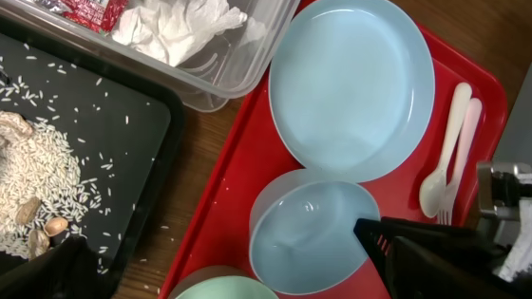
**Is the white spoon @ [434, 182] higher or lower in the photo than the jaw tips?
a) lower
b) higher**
b

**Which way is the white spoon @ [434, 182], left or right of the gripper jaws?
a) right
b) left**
a

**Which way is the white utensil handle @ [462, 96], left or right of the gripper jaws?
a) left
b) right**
b

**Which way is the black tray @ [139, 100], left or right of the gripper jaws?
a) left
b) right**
a

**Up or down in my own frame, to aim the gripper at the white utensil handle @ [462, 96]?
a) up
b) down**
b

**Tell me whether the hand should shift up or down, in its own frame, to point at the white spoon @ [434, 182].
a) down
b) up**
a

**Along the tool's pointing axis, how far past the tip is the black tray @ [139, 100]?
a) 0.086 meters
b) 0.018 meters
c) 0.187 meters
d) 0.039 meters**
c

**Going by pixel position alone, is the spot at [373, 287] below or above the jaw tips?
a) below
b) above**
a

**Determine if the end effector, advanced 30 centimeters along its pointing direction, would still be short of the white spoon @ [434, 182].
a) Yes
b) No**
b

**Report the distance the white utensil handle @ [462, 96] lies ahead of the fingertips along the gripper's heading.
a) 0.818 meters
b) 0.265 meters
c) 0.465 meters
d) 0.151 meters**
b

